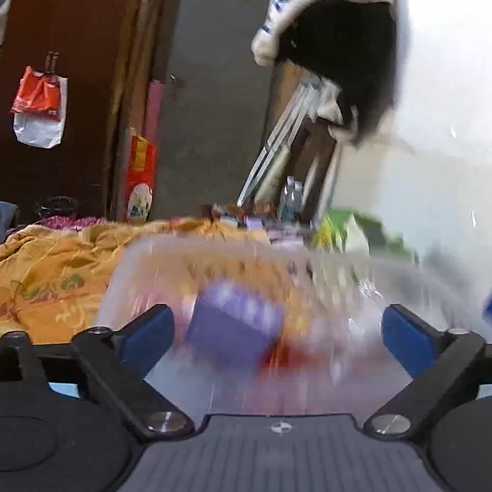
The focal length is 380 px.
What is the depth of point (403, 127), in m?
1.192
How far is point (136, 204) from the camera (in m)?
2.411
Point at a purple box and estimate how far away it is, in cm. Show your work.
Position in the image: (233, 327)
Endpoints: (217, 361), (249, 291)
Apparent size = √((249 − 217)² + (361 − 291)²) = 77 px
Real size ≈ 5.1 cm
Distance from the camera = focal length × real size / apparent size = 380 × 5.1 / 77 = 25.2 cm
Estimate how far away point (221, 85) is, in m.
2.474
